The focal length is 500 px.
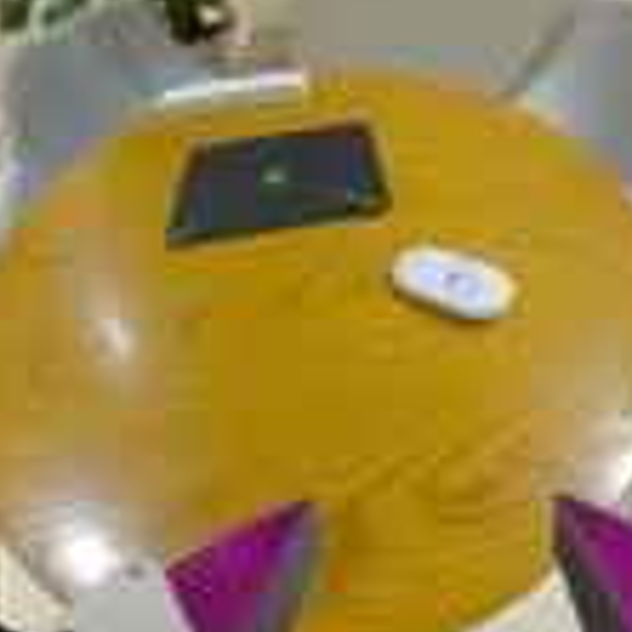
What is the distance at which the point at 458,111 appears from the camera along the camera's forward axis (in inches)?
25.20

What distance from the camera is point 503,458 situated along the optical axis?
0.32 meters

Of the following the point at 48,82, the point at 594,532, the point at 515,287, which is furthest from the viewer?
the point at 48,82

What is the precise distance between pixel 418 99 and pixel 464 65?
22.99 inches

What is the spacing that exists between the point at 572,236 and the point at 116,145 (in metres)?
0.66

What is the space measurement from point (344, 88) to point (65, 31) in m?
0.90

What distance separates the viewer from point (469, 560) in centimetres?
27.5

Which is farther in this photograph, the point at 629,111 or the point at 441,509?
the point at 629,111

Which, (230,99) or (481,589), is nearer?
(481,589)

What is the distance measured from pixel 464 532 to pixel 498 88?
3.960 ft

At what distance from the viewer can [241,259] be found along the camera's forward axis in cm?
48.7

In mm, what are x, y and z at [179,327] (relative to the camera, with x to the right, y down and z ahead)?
(-125, 10, 439)

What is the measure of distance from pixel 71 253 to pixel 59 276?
36 millimetres

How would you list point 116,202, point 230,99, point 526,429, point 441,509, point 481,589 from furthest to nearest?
point 230,99, point 116,202, point 526,429, point 441,509, point 481,589

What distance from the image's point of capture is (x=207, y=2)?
167.2 centimetres

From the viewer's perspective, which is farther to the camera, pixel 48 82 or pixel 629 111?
pixel 48 82

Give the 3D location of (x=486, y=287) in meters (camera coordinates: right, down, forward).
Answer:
(0.138, -0.024, 0.389)

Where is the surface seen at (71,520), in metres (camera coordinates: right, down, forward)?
(-0.202, 0.154, 0.329)

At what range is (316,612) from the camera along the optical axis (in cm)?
27.0

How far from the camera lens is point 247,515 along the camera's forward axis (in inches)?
12.58

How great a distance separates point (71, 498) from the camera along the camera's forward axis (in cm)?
34.2

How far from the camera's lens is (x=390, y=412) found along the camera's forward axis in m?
0.35

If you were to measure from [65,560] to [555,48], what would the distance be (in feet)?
4.61
